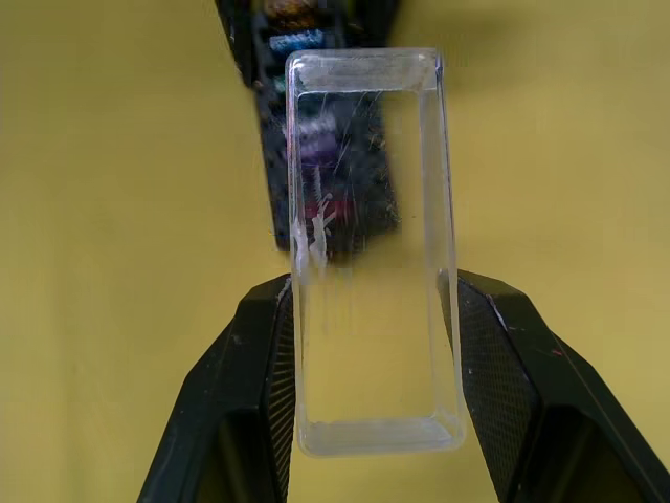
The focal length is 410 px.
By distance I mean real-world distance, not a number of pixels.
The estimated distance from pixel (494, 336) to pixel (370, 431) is 0.046 m.
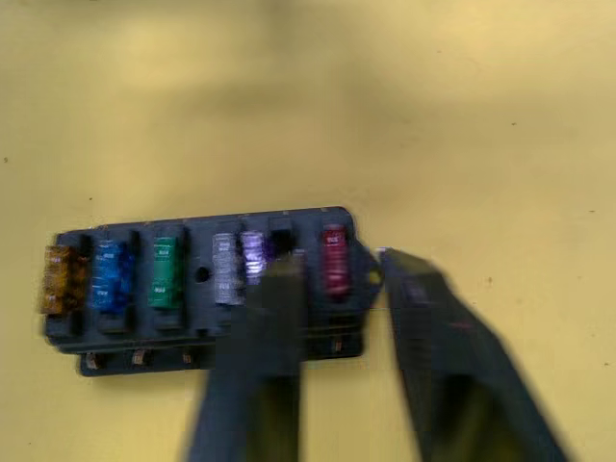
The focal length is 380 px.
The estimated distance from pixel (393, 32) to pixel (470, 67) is 0.037 m.
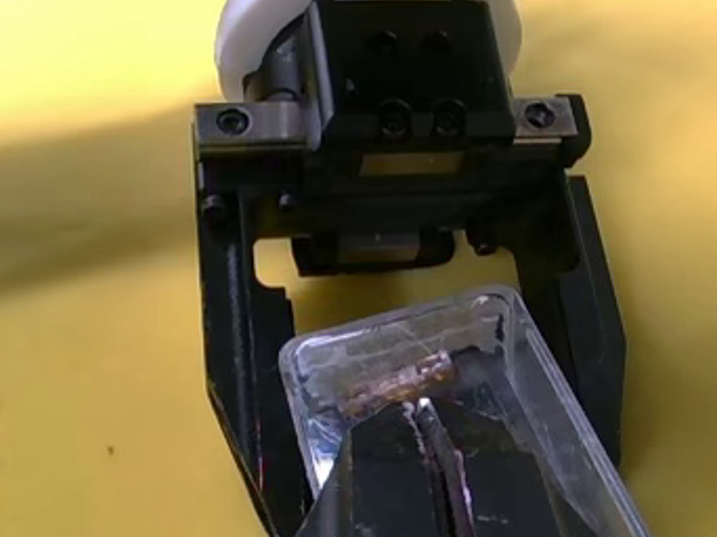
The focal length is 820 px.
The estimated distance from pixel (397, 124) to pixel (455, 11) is 0.027 m.
